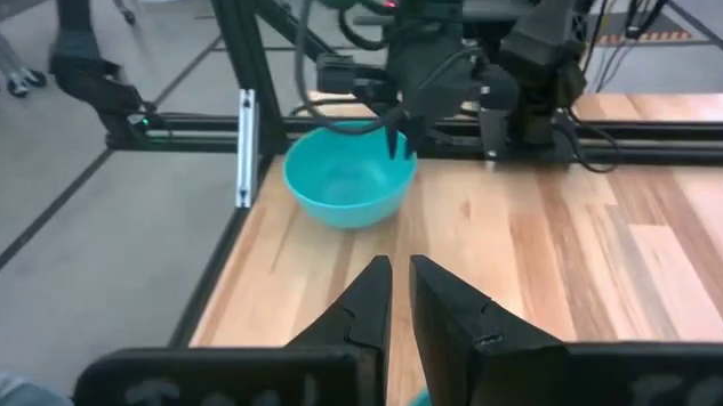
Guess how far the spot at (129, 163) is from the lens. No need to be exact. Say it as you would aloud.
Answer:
six feet
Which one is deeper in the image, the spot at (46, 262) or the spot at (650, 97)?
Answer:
the spot at (46, 262)
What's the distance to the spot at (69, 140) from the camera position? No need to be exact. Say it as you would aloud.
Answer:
seven feet
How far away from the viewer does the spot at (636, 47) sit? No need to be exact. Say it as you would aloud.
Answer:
eight feet
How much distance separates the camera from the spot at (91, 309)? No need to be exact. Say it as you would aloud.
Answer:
four feet
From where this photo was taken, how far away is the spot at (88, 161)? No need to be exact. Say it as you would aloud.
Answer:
seven feet
